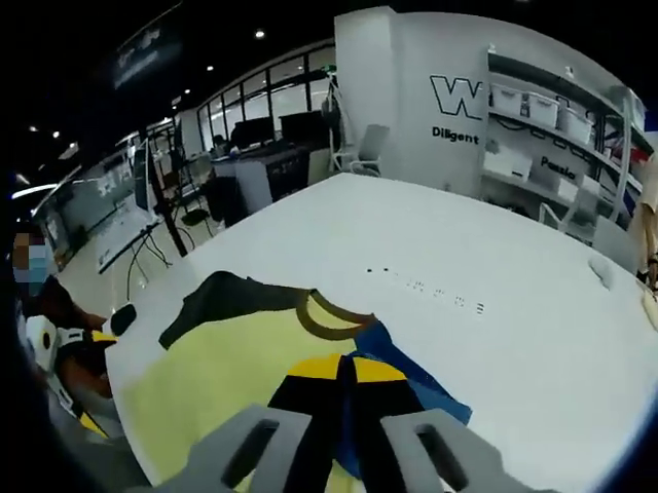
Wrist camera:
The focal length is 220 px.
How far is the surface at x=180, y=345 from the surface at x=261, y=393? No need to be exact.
~7 inches
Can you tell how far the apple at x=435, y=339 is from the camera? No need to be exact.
No apple in view, so I can't say.
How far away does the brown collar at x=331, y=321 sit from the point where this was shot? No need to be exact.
~13 inches
